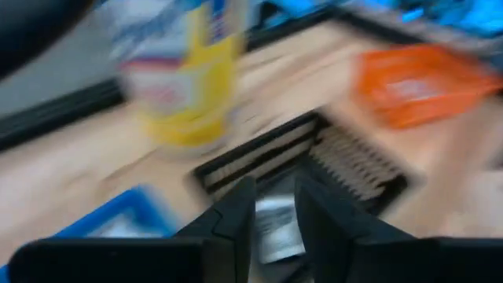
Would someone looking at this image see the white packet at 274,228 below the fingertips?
Yes.
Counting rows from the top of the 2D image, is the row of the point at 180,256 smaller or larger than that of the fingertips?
The row number is larger for the point at 180,256.
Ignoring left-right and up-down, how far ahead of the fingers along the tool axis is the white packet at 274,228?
8.9 cm from the fingertips.
